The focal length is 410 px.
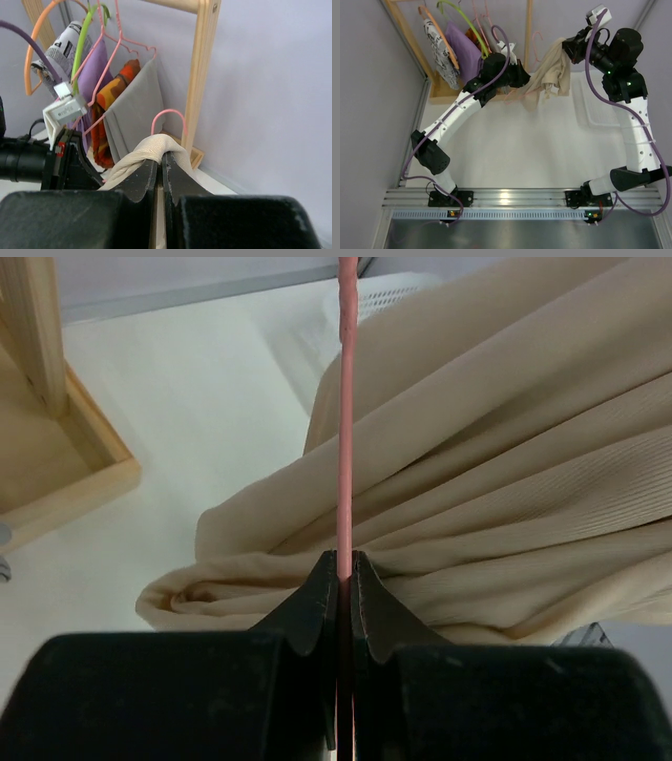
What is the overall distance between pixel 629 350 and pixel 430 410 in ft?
0.191

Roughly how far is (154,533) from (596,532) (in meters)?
0.410

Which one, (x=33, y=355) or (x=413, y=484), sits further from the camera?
(x=33, y=355)

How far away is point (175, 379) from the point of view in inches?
19.15

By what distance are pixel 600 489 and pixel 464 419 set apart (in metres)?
0.045

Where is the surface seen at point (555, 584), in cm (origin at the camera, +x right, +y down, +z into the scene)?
(6.1, 2.1, 11.6)

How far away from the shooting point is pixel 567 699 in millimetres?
30

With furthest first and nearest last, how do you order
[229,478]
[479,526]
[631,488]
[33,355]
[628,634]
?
[628,634]
[229,478]
[33,355]
[479,526]
[631,488]

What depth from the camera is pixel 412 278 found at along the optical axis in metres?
0.606

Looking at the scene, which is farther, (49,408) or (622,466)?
(49,408)

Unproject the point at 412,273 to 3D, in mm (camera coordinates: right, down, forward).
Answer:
(104, -347, 601)

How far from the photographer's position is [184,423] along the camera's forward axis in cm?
47.6

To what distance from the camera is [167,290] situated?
20.84 inches

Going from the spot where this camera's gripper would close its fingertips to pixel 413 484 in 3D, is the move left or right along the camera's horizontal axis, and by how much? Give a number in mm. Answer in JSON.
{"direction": "right", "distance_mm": 25}

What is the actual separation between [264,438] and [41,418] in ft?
0.760

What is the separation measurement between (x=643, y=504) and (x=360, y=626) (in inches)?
3.25

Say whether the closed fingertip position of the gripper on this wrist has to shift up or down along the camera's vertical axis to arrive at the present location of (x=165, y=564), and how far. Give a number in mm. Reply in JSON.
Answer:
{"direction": "down", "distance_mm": 38}

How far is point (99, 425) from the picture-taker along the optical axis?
38.4 cm

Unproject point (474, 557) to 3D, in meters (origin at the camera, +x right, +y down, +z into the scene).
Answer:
(0.041, 0.015, 0.126)

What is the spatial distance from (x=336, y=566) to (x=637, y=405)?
9.7 centimetres

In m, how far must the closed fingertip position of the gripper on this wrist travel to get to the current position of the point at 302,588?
0.046

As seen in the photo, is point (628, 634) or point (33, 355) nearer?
point (33, 355)

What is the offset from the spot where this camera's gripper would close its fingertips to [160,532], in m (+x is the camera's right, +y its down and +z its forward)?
(-0.191, 0.005, 0.279)

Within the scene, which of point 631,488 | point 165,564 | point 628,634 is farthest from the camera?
point 628,634

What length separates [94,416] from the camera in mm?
385

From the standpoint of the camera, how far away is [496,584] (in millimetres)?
122

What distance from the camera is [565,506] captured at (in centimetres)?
11.6
